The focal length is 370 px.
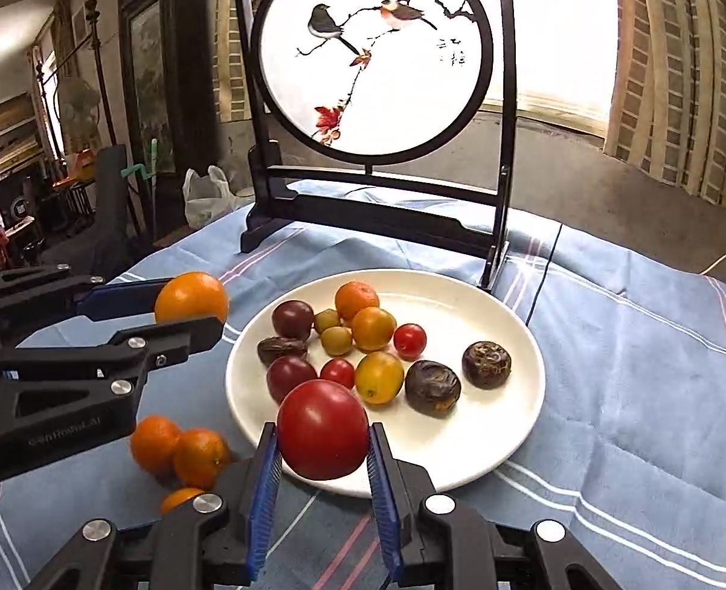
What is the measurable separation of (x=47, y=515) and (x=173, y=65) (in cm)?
160.8

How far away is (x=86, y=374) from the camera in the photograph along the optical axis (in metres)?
0.099

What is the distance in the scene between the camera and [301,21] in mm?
365

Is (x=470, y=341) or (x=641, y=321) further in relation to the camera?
(x=641, y=321)

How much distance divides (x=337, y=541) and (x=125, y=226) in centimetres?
204.2

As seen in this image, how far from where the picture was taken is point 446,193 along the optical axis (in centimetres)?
41.4

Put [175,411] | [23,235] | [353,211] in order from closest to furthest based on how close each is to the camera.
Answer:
[175,411], [353,211], [23,235]

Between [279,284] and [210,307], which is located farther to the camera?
[279,284]

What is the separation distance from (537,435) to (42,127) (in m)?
4.841

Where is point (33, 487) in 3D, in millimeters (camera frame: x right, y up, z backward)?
(-281, -157, -190)

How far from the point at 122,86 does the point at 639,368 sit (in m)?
2.227

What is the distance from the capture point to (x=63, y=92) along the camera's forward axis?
5.106 ft

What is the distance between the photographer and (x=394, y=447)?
0.806ft

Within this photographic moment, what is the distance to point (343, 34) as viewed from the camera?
1.183 feet

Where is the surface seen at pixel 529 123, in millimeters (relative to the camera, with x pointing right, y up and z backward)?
(471, 488, -891)

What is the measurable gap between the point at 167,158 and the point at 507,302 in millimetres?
1622

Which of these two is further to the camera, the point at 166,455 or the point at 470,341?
the point at 470,341

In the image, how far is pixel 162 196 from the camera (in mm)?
1567

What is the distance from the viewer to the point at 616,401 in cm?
27.1

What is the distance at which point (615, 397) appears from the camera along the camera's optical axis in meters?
0.276

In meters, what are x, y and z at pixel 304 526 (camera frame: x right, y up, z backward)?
(-0.034, -0.145, -0.200)

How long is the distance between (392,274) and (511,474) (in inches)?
9.24

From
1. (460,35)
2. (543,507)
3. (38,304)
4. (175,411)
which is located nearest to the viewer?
(38,304)
